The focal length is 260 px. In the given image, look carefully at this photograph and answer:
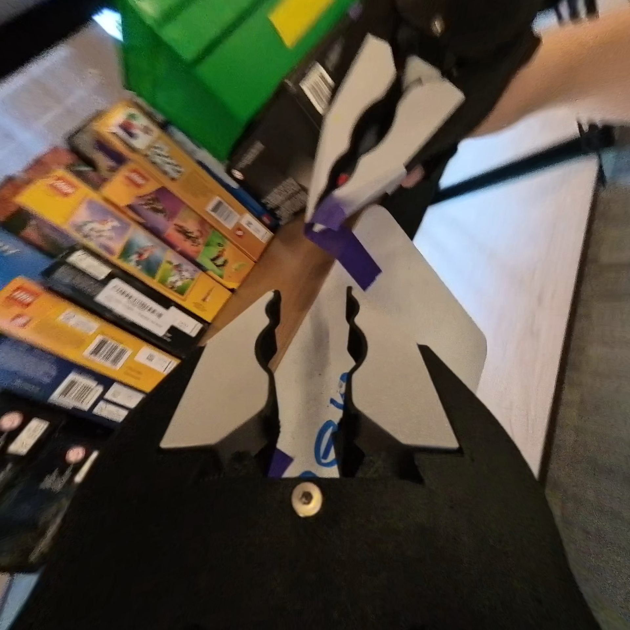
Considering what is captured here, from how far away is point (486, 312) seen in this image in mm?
701

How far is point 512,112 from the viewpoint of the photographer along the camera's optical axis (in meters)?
0.178

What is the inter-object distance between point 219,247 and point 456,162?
133.9cm

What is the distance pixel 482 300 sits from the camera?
72.7cm

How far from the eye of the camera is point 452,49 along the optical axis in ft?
0.423

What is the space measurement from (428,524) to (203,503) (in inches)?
1.61

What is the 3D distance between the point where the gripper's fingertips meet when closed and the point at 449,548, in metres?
0.123

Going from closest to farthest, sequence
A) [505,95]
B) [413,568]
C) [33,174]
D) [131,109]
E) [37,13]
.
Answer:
[413,568]
[505,95]
[131,109]
[33,174]
[37,13]

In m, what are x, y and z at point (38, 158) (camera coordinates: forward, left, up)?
(0.340, 0.356, 0.200)

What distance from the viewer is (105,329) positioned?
261mm

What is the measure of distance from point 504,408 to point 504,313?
0.792 ft

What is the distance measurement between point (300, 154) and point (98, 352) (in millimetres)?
270

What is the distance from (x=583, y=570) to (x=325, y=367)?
0.638m

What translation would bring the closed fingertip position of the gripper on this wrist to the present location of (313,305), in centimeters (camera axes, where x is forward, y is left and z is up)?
(1.7, 0.0, -0.9)

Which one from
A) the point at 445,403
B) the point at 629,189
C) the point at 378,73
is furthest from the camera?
the point at 629,189

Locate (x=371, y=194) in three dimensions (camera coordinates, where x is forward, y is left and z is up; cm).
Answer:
(15.8, -3.4, 7.2)

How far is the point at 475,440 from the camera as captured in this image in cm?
6.4

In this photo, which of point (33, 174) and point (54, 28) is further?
point (54, 28)

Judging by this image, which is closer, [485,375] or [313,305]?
[313,305]

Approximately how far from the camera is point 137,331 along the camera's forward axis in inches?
10.65

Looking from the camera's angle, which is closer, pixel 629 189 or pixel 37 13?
pixel 37 13

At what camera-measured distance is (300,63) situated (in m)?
0.208

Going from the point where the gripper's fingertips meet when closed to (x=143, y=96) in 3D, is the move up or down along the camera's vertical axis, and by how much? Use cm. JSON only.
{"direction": "up", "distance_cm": 19.3}

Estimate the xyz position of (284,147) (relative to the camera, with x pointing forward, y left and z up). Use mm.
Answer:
(243, 28, 154)

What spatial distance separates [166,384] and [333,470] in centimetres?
14.1

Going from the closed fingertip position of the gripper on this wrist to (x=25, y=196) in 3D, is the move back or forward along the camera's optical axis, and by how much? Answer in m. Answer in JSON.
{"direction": "forward", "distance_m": 0.071}

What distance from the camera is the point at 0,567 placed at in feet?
0.733
